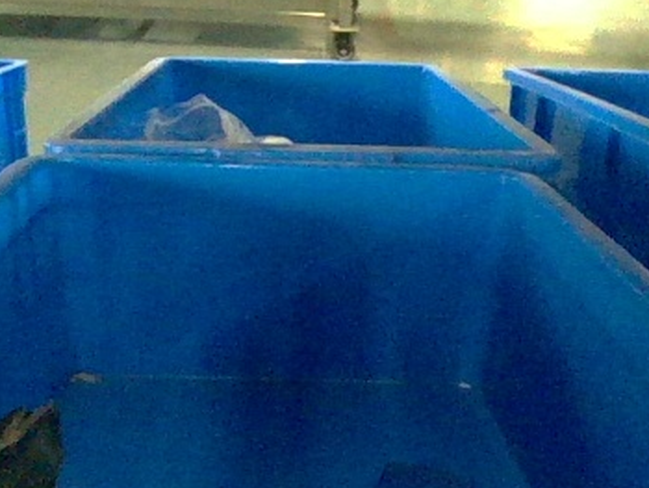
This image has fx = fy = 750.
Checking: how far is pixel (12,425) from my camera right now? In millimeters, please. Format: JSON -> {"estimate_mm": 86}
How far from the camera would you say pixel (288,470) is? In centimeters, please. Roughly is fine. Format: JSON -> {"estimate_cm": 44}
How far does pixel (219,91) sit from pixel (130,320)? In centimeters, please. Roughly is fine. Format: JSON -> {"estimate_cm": 49}
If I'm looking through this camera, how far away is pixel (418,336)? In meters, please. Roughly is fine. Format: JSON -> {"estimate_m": 0.51}
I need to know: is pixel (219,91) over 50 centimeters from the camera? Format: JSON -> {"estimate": true}
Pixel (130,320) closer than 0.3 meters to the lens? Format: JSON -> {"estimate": false}
